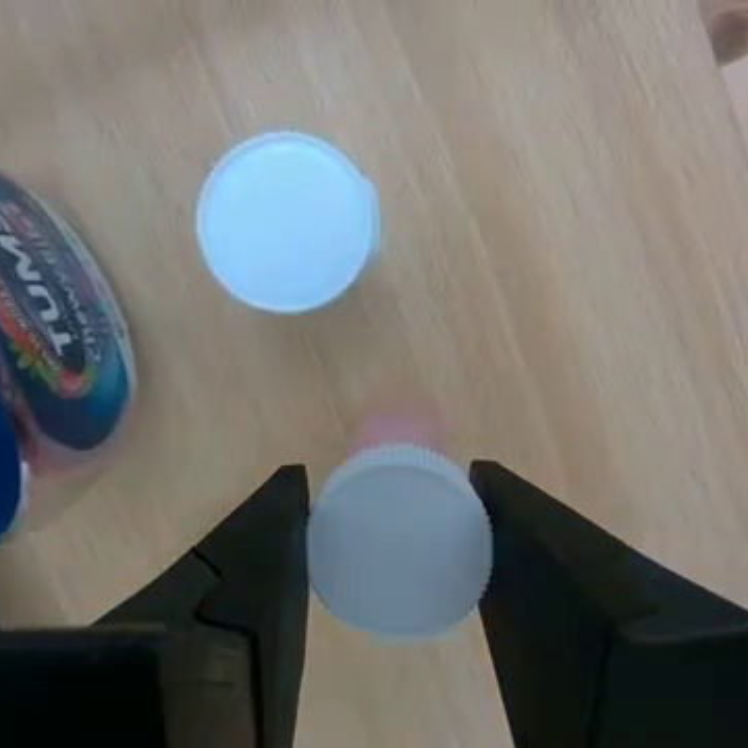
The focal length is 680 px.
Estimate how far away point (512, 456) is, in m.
0.17
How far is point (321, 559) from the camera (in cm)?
9.1
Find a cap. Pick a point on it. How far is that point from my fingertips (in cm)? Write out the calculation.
Where the fingertips would meet: pixel (383, 498), depth ~ 11.0 cm
Cap: pixel (287, 200), depth ~ 9.7 cm
Ahead = object depth - fingertip depth = 9.7 - 11.0 = -1.3 cm
Right of the fingertips ~ -1.5 cm
Down from the fingertips ~ -4.5 cm
Distance = sqrt(ahead**2 + right**2 + down**2) = sqrt((-1.3)**2 + (-1.5)**2 + (-4.5)**2) = 4.9 cm
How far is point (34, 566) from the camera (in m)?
0.18
